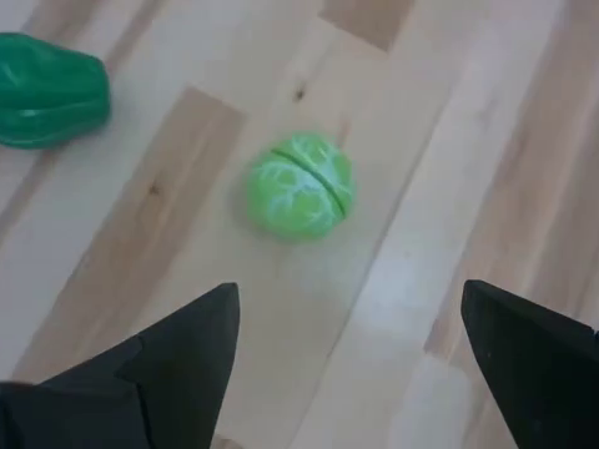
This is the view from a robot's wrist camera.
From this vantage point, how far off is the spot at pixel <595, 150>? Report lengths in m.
The camera is 0.242 meters from the spot at pixel <595, 150>.
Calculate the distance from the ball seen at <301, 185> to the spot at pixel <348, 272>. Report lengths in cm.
The distance is about 6.3 centimeters.
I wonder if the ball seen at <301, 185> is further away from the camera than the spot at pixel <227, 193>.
No
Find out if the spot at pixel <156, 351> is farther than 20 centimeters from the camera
No
